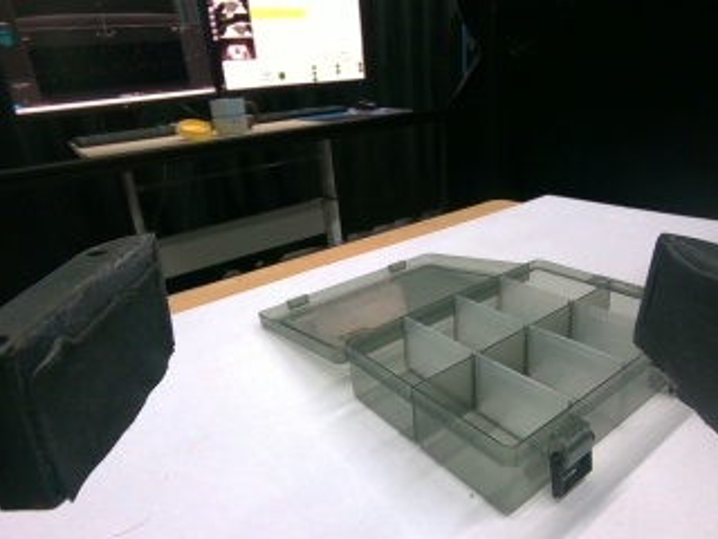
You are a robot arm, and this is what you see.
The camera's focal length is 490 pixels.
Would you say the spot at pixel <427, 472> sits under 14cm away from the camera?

No

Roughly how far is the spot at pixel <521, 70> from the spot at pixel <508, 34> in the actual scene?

10.4cm

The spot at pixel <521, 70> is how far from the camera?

117.2cm

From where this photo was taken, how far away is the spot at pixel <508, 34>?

119.4cm

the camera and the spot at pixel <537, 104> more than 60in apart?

No

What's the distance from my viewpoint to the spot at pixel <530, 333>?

30.1cm

